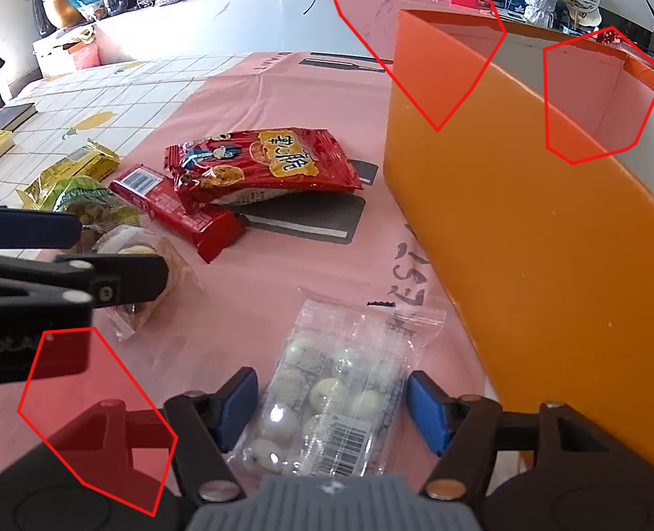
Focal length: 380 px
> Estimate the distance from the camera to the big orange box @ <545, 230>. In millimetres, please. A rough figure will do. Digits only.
109
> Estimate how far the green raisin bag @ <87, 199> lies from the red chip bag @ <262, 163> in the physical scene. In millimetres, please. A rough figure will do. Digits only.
110
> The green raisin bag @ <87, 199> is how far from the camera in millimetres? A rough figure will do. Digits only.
196
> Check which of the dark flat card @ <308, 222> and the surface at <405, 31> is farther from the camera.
dark flat card @ <308, 222>
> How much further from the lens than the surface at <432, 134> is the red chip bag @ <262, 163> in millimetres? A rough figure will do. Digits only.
55
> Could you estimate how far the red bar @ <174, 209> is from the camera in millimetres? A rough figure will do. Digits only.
219
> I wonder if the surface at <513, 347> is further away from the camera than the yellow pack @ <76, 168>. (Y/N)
N
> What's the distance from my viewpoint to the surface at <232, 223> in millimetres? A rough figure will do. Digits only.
217
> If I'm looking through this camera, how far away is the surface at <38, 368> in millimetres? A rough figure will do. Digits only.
68
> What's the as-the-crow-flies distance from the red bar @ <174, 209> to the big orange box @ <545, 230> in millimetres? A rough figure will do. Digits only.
196
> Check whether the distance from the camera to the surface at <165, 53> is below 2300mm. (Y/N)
Y
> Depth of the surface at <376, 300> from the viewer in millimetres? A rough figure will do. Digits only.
191
